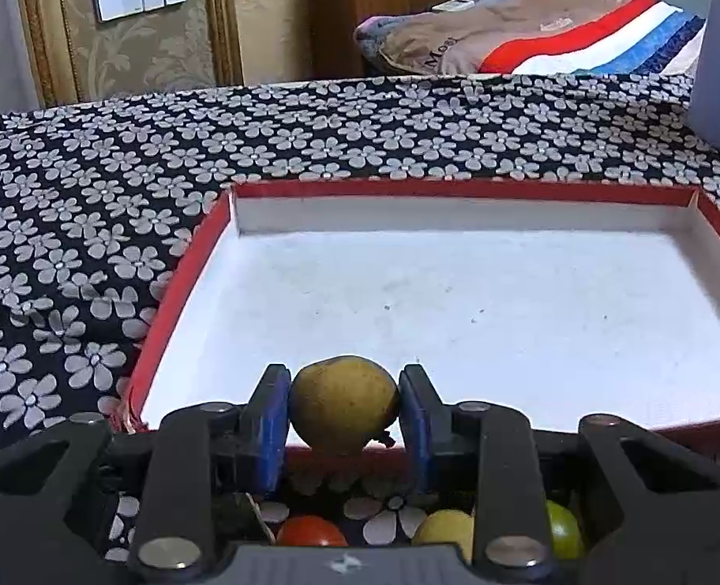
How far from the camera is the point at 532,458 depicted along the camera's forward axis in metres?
0.086

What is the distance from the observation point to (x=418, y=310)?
0.319 metres

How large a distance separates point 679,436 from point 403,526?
0.117m

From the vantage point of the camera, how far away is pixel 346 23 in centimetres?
116.2

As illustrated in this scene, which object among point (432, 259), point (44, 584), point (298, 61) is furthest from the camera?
point (298, 61)

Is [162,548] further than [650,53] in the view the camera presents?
No

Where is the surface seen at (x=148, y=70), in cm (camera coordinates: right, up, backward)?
(-38.5, 39.8, -97.2)

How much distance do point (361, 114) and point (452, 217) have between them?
0.753 feet

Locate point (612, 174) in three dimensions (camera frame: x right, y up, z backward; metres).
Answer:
(0.209, 0.094, -0.451)

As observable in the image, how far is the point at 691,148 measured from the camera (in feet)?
1.640

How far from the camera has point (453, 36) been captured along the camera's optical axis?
3.530 feet

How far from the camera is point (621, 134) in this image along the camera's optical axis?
517 mm

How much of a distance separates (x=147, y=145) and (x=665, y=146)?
19.41 inches

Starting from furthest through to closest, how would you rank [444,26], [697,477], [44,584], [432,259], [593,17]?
[593,17] → [444,26] → [432,259] → [697,477] → [44,584]

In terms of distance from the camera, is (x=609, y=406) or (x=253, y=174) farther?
(x=253, y=174)

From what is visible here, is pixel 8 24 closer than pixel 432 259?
No

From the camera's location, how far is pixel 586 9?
4.598ft

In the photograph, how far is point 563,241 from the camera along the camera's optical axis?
36.4 centimetres

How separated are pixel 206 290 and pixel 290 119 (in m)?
0.282

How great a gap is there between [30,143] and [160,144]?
0.154m

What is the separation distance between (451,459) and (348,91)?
22.52 inches

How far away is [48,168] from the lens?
493mm

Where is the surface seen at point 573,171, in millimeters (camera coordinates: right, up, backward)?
(174, 95, -451)
